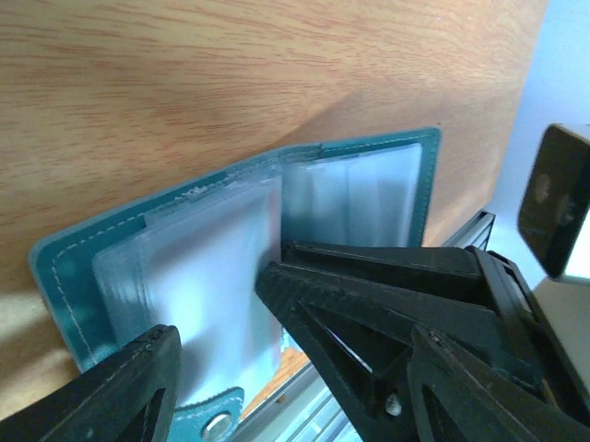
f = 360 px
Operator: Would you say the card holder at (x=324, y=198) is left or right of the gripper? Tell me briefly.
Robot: Confirmed: right.
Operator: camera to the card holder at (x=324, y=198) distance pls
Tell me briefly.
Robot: Roughly 0.146 m.
